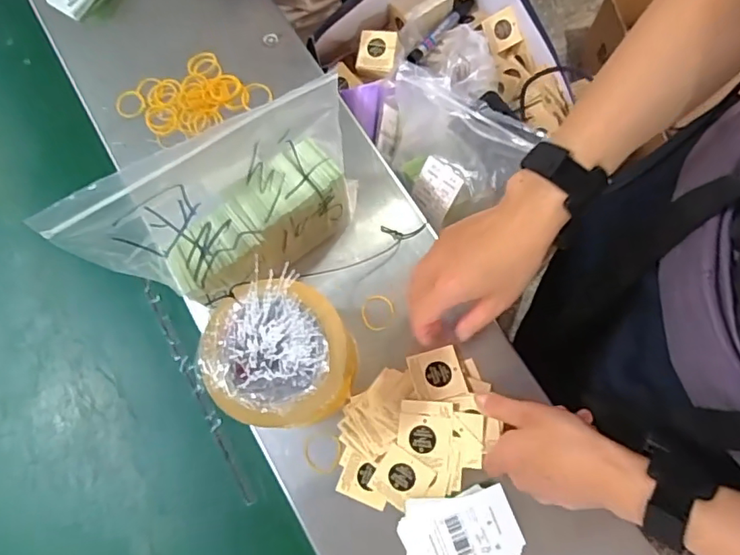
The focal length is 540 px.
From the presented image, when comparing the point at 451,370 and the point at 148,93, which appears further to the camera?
the point at 148,93

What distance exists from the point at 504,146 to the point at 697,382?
26.9 cm

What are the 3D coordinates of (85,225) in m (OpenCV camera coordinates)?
(-0.192, -0.035, 0.364)

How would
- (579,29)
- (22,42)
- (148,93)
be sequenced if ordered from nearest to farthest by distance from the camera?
(148,93) < (22,42) < (579,29)

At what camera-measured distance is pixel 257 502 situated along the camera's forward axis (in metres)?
0.49

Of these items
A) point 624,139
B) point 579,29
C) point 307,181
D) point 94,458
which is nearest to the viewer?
point 624,139

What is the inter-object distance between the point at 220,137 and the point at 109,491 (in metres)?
0.37

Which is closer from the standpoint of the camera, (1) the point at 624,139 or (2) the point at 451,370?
(1) the point at 624,139

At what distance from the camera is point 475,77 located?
0.63 metres

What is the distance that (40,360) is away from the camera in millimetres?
542

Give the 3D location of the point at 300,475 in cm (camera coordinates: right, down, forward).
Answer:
(-6.0, 17.2, 46.9)

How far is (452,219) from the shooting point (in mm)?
582

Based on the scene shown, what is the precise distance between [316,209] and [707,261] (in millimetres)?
301

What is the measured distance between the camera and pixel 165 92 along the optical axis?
589 millimetres

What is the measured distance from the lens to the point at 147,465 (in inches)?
19.87

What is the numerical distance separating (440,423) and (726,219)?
0.26 meters

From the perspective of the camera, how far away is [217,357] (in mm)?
381

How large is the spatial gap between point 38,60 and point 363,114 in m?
0.41

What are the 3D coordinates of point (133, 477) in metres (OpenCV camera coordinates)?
(-0.222, 0.187, 0.505)

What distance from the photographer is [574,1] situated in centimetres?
143.3

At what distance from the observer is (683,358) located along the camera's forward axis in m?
0.39

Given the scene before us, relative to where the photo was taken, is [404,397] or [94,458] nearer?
[404,397]

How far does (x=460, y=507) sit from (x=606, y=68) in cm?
34.4
